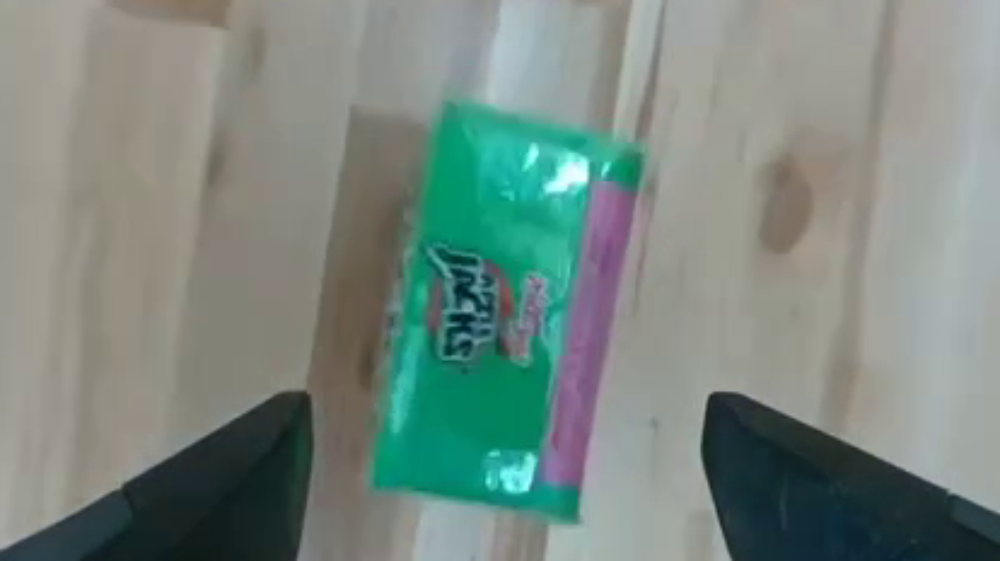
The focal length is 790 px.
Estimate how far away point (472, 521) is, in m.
0.26
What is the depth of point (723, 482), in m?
0.10
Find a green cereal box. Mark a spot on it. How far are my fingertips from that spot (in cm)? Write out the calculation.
Where the fingertips would meet: at (519, 431), depth ≈ 11.0 cm
Green cereal box: at (515, 255), depth ≈ 13.9 cm
Forward = object depth − fingertip depth = 13.9 − 11.0 = 2.9 cm
Right of the fingertips ≈ 0.2 cm
Down from the fingertips ≈ -2.6 cm
Distance = √(forward² + right² + down²) = √(2.9² + 0.2² + (-2.6)²) = 3.9 cm
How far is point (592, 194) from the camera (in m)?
0.14
